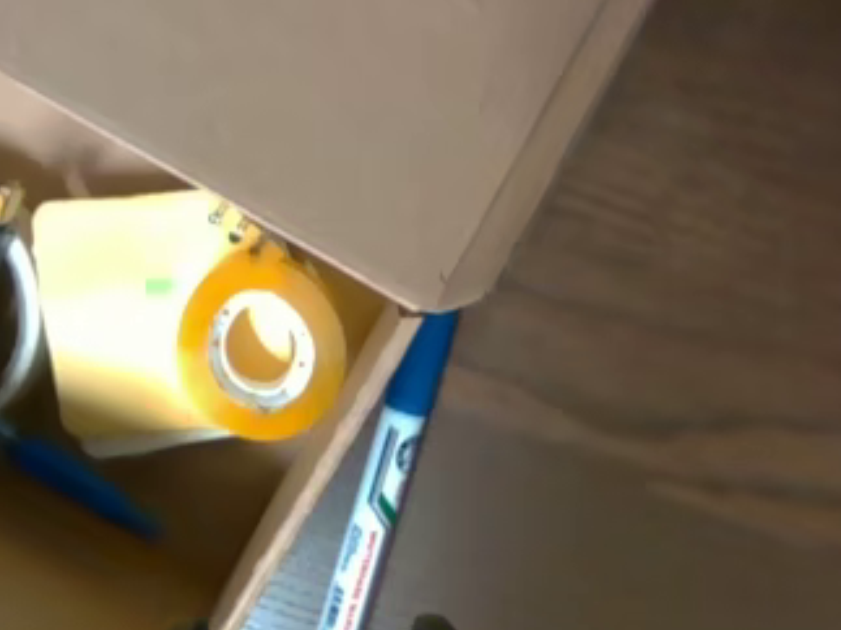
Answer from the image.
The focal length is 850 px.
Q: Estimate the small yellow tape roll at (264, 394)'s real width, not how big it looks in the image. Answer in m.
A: 0.053 m
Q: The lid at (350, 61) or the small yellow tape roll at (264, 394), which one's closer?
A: the lid
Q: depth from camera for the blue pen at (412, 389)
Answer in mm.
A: 280 mm
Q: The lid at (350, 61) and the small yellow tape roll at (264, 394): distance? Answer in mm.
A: 107 mm
